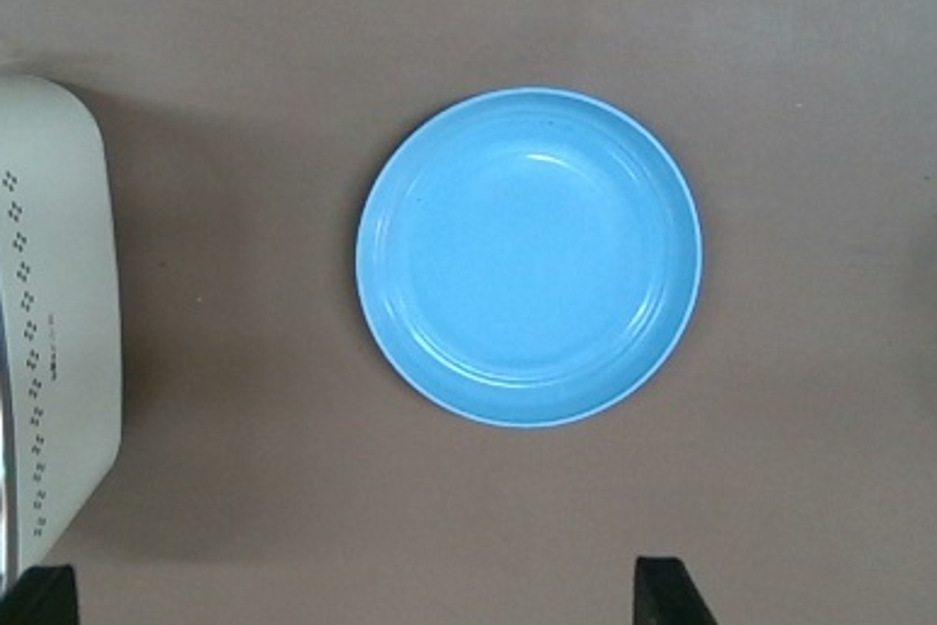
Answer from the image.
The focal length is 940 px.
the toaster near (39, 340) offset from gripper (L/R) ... 16 cm left
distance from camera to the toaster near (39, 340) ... 42 cm
